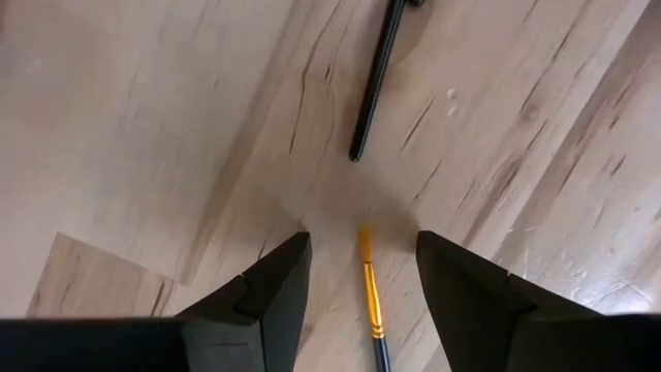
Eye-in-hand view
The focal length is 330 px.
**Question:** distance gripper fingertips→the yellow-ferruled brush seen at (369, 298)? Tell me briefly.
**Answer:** approx 19mm

